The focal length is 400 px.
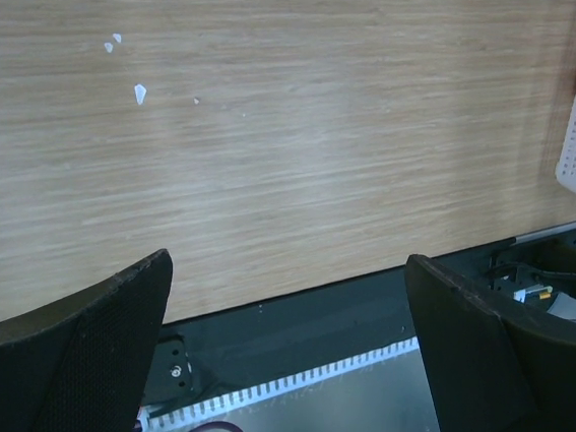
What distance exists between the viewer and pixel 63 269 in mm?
360

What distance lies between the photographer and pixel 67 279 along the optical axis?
364mm

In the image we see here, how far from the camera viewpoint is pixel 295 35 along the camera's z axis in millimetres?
365

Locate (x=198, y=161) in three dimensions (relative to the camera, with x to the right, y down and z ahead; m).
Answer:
(-0.082, -0.051, 0.370)

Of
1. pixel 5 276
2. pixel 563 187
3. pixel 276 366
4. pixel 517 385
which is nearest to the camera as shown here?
pixel 517 385

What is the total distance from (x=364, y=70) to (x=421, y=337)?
0.33 m

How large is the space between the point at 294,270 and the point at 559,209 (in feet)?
1.32

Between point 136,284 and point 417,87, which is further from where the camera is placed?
point 417,87

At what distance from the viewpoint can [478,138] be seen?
18.47 inches

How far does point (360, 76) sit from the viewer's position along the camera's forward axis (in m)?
0.40

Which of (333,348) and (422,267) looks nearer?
(422,267)

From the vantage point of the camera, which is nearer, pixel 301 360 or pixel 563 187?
pixel 301 360

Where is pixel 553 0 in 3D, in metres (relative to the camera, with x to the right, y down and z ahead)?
(0.309, -0.251, 0.446)

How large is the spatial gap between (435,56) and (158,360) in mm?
428

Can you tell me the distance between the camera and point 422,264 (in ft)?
0.43

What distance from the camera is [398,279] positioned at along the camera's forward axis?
49.0cm

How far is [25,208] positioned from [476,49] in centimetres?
47.5

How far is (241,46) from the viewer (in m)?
0.35

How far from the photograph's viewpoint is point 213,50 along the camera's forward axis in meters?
0.35

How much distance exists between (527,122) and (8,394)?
1.853 feet

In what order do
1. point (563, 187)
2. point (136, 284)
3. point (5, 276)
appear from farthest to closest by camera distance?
point (563, 187)
point (5, 276)
point (136, 284)

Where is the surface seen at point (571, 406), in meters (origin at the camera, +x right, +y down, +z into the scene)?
(0.045, 0.030, 0.062)

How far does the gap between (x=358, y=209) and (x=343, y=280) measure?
0.09m
